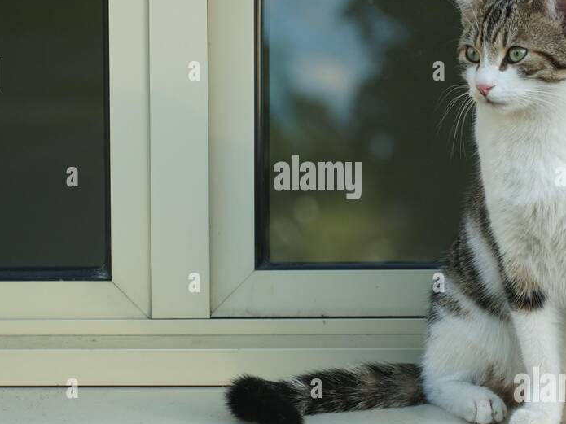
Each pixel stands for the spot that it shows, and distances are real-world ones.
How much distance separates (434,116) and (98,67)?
1379 mm

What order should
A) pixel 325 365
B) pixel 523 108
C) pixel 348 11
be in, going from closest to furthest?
pixel 523 108 → pixel 325 365 → pixel 348 11

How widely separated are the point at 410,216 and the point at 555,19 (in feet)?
3.18

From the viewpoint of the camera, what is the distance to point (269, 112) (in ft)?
8.07

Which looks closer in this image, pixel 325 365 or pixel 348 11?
pixel 325 365

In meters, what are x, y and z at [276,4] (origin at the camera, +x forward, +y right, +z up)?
(2.50, -0.02, 0.55)

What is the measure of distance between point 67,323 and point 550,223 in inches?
48.0

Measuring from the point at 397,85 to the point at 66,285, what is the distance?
106 cm

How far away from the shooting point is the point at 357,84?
2634 mm

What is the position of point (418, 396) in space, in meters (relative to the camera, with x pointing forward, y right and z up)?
(2.00, 0.29, -0.40)

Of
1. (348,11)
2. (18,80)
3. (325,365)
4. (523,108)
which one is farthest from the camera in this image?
(18,80)

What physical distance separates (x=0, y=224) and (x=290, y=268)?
1499 mm

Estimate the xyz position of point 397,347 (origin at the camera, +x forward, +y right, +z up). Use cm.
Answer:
(224, 28, -33)

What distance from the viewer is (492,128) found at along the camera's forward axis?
1.78 meters

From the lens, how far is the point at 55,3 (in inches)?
142

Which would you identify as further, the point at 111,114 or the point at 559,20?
the point at 111,114

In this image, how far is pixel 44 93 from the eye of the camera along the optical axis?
11.4ft

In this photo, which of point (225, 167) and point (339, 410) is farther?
point (225, 167)

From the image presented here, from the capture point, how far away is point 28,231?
3.35 m

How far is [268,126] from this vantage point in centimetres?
244

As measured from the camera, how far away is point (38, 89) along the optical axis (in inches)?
138

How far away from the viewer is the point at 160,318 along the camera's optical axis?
7.55 feet

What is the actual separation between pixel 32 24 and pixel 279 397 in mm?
2274
